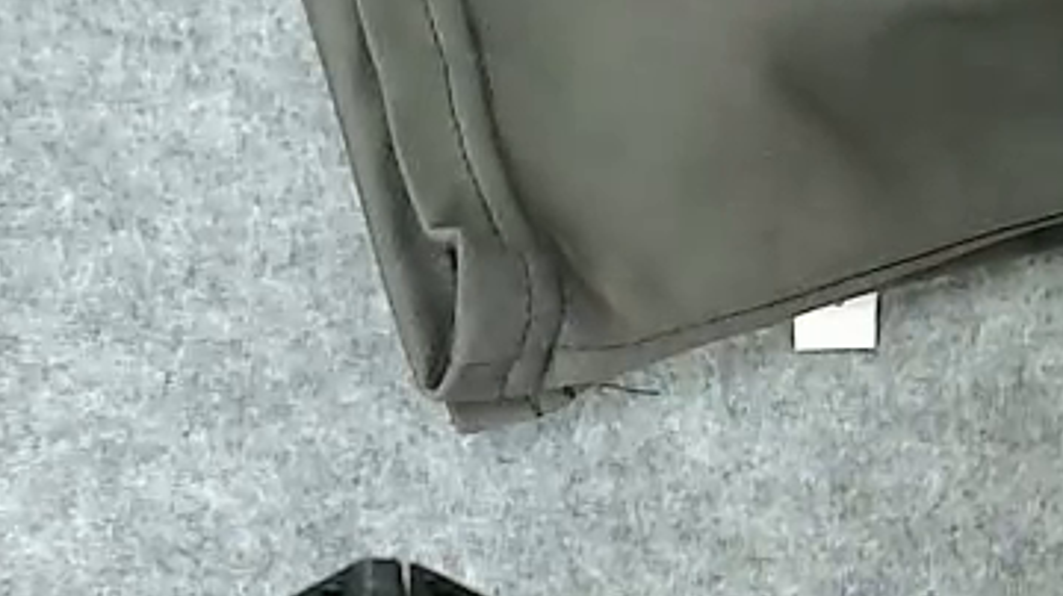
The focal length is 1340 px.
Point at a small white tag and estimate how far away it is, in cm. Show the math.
Pixel: (834, 328)
Edges: (795, 321), (878, 321)
Span in pixels = 878 - 795 = 83 px
Real span ≈ 1.4 cm
Depth = focal length · real span / span in pixels = 1340 · 1.4 / 83 = 22.6 cm
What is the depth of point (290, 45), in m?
0.220
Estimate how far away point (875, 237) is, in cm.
22.2
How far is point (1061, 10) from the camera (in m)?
0.216
